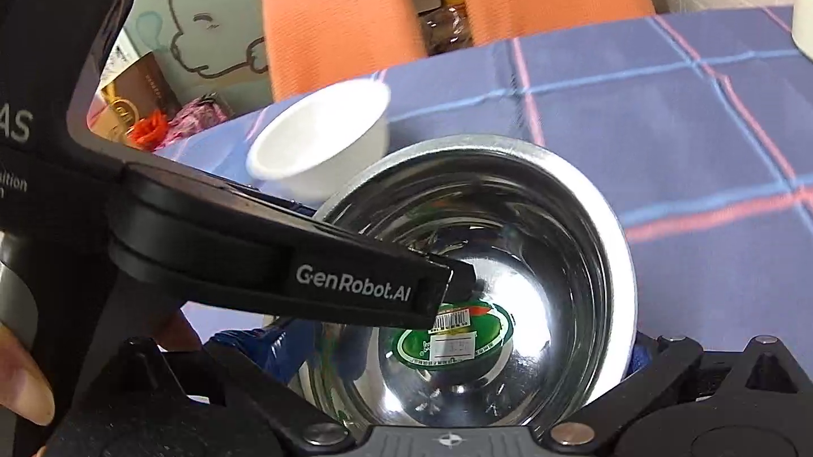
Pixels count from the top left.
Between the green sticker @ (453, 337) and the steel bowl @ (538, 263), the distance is 4 centimeters.
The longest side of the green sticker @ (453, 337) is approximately 4 centimeters.
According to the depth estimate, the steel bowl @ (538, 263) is 15 centimeters from the camera.
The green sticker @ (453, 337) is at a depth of 14 centimeters.
